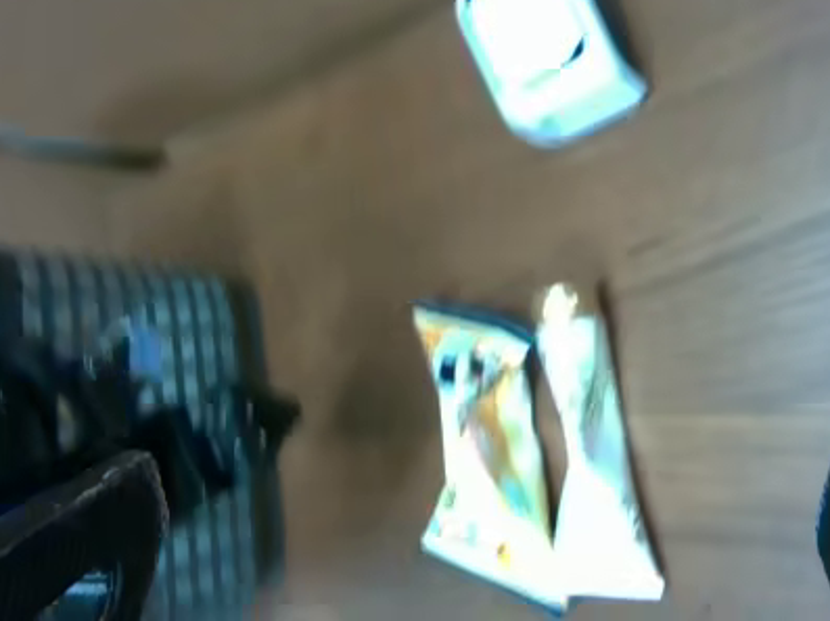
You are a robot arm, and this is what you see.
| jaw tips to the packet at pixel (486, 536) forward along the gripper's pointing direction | 11.5 in |
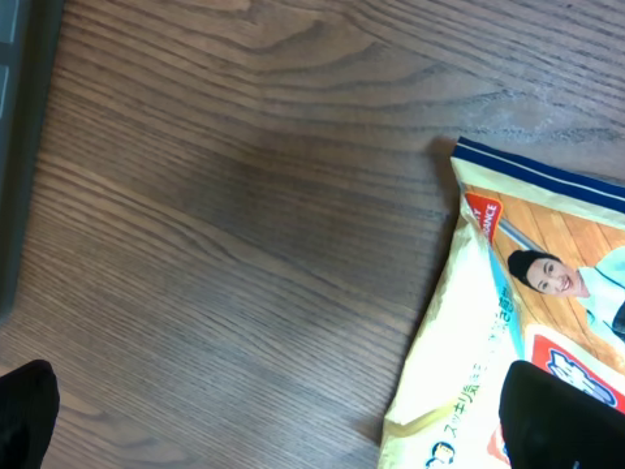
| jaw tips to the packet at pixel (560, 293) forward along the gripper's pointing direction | 4.2 in |
